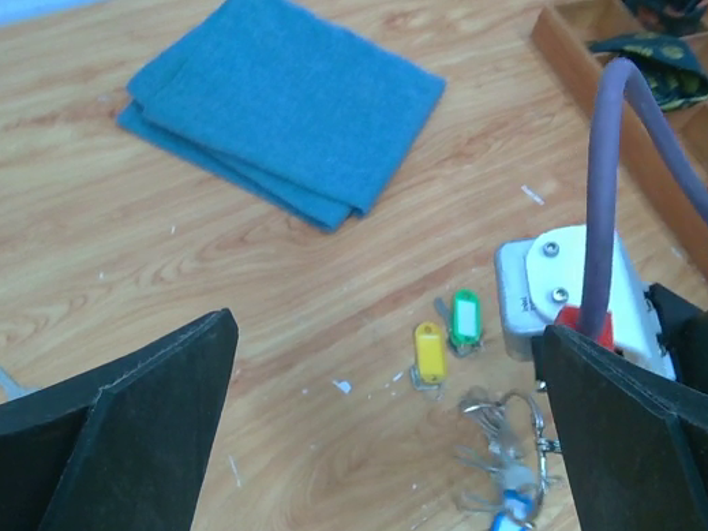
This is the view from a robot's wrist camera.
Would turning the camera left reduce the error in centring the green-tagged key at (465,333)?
No.
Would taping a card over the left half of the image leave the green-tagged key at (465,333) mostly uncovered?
Yes.
